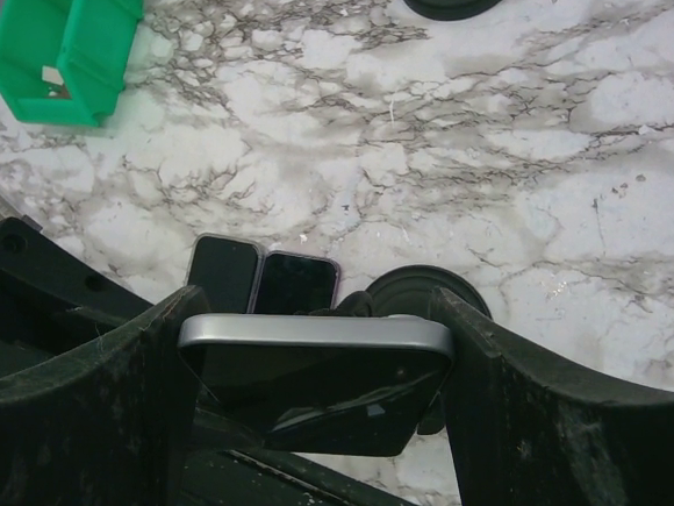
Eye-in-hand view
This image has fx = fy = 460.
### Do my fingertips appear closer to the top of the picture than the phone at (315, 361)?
Yes.

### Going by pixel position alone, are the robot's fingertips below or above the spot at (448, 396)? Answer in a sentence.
In the picture, the robot's fingertips are above the spot at (448, 396).

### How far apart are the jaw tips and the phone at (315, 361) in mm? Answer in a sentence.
I'd put it at 39 mm.

